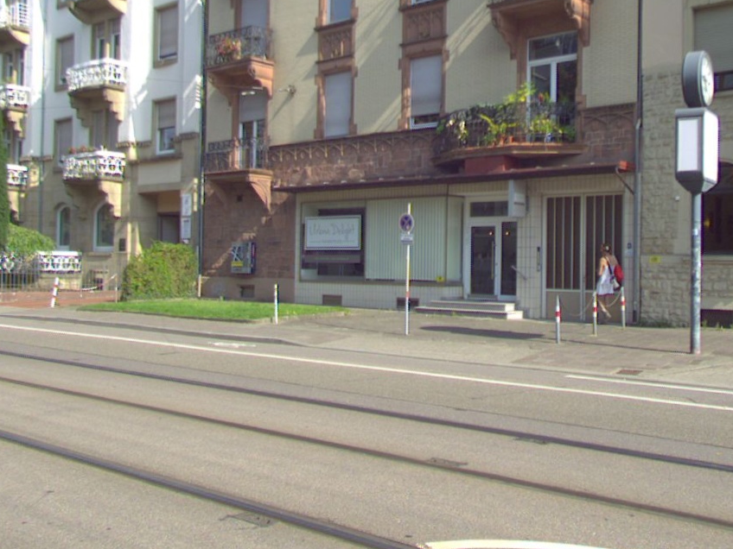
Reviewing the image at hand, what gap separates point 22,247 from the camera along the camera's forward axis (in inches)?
1277

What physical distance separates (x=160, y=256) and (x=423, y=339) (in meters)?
14.1

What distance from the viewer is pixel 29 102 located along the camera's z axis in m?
38.5

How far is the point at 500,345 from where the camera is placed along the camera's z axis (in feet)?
54.2

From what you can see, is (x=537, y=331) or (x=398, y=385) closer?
(x=398, y=385)

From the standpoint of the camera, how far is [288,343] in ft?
58.2

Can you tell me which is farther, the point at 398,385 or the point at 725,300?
the point at 725,300

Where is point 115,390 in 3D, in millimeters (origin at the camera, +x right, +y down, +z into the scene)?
(-2848, 1278, 9960)

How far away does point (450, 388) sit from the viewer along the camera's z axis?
36.5 ft

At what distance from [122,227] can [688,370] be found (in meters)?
24.9

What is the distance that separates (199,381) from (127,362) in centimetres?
278

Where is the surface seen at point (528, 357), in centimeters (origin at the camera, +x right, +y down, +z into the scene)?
(286, 143, 1518)

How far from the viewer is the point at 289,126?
2775 cm

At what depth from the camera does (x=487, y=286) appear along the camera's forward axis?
25877mm

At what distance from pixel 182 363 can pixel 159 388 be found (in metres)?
3.15

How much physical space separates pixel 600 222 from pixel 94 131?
2258cm

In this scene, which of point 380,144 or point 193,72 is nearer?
point 380,144

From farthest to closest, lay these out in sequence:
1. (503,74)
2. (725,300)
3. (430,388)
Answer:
(503,74), (725,300), (430,388)

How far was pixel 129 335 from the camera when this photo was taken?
64.7 feet

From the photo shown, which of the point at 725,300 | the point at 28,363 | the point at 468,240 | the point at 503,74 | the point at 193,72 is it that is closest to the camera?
the point at 28,363

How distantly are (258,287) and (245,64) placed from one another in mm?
7087

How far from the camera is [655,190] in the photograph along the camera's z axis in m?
19.5

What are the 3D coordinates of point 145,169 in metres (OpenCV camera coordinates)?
(-8.31, -3.87, 32.63)
